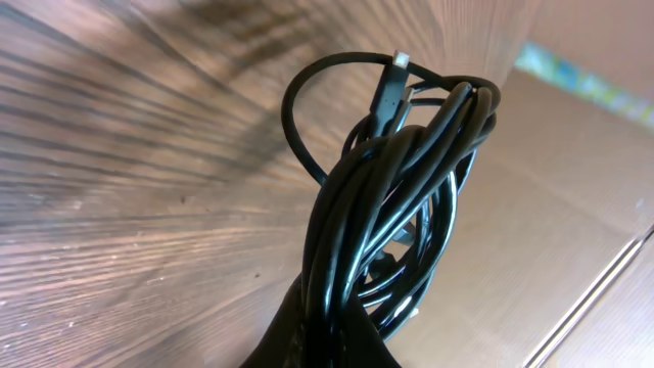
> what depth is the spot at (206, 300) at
About 0.240 meters.
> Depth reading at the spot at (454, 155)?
About 0.092 meters.
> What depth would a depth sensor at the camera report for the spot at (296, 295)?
About 0.083 meters.
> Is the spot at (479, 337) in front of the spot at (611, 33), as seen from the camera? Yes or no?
No.
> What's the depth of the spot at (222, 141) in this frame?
About 0.153 meters.
